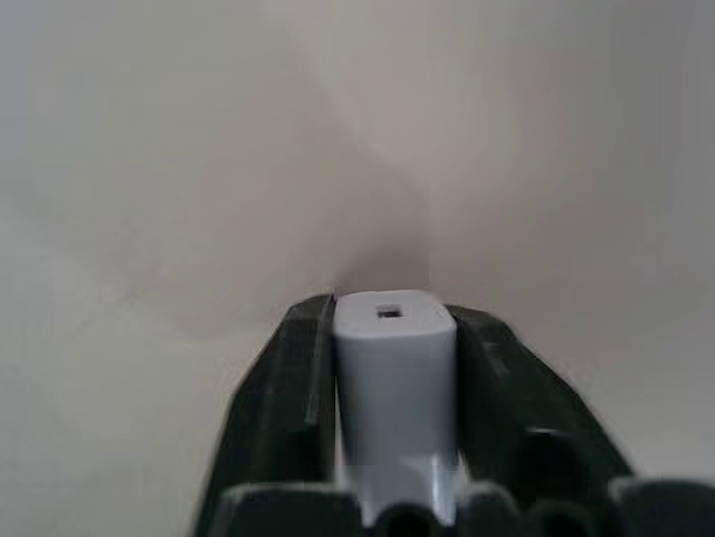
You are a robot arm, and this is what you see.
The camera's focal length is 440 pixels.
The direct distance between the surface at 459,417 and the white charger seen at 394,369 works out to 17 mm.
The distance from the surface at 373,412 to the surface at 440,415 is 12 mm.
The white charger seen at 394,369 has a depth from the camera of 77 mm.
